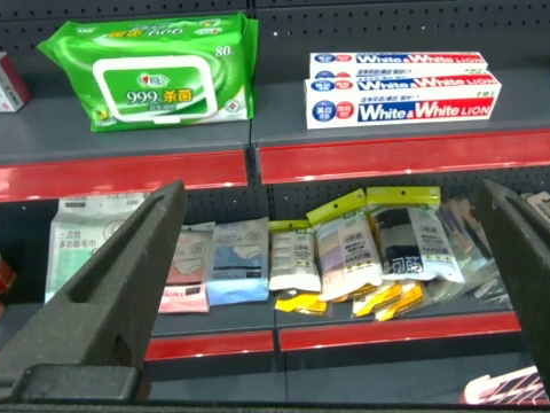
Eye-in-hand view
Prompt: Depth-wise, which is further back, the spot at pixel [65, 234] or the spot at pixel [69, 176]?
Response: spot at pixel [65, 234]

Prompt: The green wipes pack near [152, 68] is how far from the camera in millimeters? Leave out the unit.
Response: 374

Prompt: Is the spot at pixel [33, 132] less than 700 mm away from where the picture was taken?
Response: Yes

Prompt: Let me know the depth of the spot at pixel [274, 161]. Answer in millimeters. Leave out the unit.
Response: 393

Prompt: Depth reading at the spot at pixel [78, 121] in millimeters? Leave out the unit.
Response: 459

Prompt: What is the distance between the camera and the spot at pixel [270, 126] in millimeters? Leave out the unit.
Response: 417

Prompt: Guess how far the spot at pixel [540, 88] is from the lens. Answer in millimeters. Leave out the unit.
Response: 444

